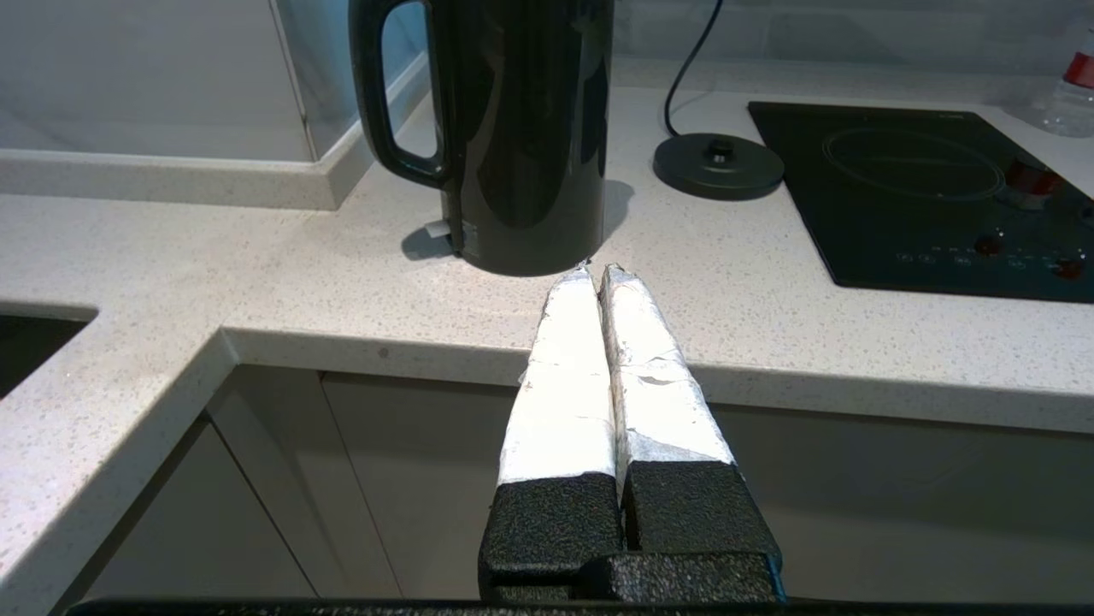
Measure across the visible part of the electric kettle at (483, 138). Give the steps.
True size ≈ 16.7 cm
Edge pixels: (366, 138), (607, 138)
Size in the image = 607 − 366 = 241 px
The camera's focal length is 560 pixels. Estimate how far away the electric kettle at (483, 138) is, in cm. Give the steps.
Distance = focal length × true size / size in the image = 560 × 16.7 / 241 = 38.8 cm
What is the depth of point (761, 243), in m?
0.497
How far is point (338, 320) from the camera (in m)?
0.417
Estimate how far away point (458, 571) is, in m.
0.642
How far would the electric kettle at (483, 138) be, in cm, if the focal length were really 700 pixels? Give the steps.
Distance = focal length × true size / size in the image = 700 × 16.7 / 241 = 48.5 cm
